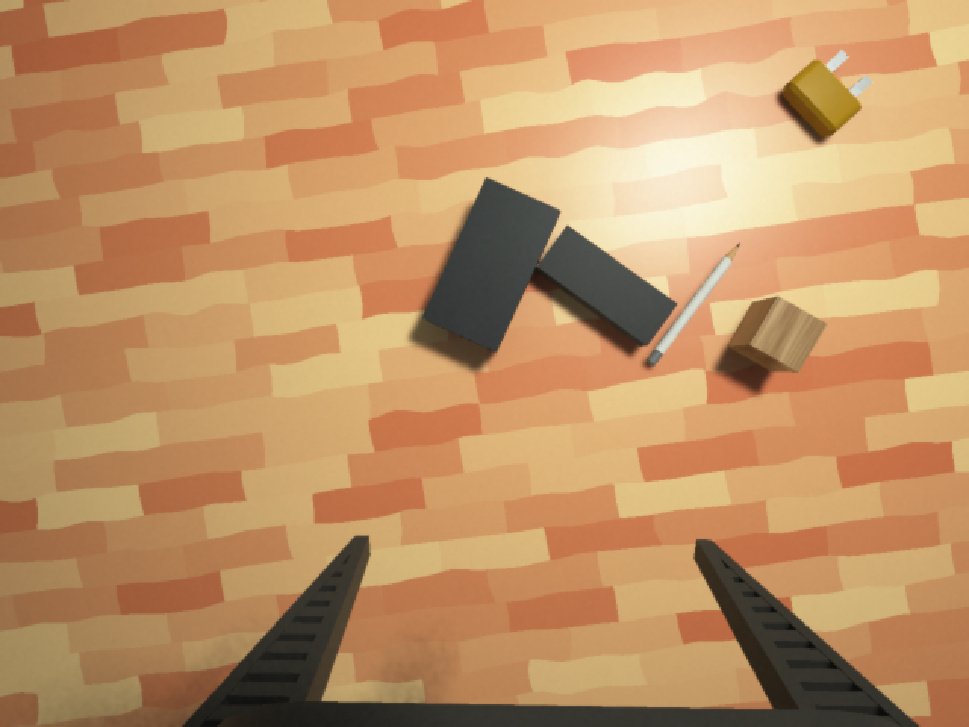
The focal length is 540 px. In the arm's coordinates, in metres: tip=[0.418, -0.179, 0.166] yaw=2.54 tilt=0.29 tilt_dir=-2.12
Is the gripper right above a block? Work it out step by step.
Block: pixel (491, 264)
Spot straight below the gripper: (513, 435)
Error right in the picture ≈ -0.015 m
Error up in the picture ≈ 0.109 m
Picture right, in the arm's axes = (cos(yaw), sin(yaw)) = (cos(2.54), sin(2.54)) = (-0.824, 0.566)
Picture up, in the arm's axes = (-sin(yaw), cos(yaw)) = (-0.566, -0.824)
Move = error right * picture right + error up * picture up = -0.015 * (-0.824, 0.566) + 0.109 * (-0.566, -0.824) = (-0.049, -0.098) m
Target = tip + move = (0.418, -0.179) + (-0.049, -0.098) = (0.369, -0.277) m
Length of the move = sqrt((-0.049)^2 + (-0.098)^2) = 0.110 m
Lined up (within 0.02 m)? 0.110 >= 0.02, so no
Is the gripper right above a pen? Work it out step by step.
Pen: pixel (691, 308)
Spot straight below the gripper: (513, 435)
Error right in the picture ≈ 0.113 m
Error up in the picture ≈ 0.085 m
Picture right, in the arm's axes = (cos(yaw), sin(yaw)) = (cos(2.54), sin(2.54)) = (-0.824, 0.566)
Picture up, in the arm's axes = (-sin(yaw), cos(yaw)) = (-0.566, -0.824)
Move = error right * picture right + error up * picture up = 0.113 * (-0.824, 0.566) + 0.085 * (-0.566, -0.824) = (-0.141, -0.006) m
Target = tip + move = (0.418, -0.179) + (-0.141, -0.006) = (0.277, -0.185) m
Length of the move = sqrt((-0.141)^2 + (-0.006)^2) = 0.141 m
Lined up (within 0.02 m)? 0.141 >= 0.02, so no
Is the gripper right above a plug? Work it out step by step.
Plug: pixel (824, 96)
Spot straight below the gripper: (513, 435)
Error right in the picture ≈ 0.192 m
Error up in the picture ≈ 0.217 m
Picture right, in the arm's axes = (cos(yaw), sin(yaw)) = (cos(2.54), sin(2.54)) = (-0.824, 0.566)
Picture up, in the arm's axes = (-sin(yaw), cos(yaw)) = (-0.566, -0.824)
Move = error right * picture right + error up * picture up = 0.192 * (-0.824, 0.566) + 0.217 * (-0.566, -0.824) = (-0.281, -0.070) m
Target = tip + move = (0.418, -0.179) + (-0.281, -0.070) = (0.137, -0.249) m
Length of the move = sqrt((-0.281)^2 + (-0.070)^2) = 0.290 m
Lined up (within 0.02 m)? 0.290 >= 0.02, so no
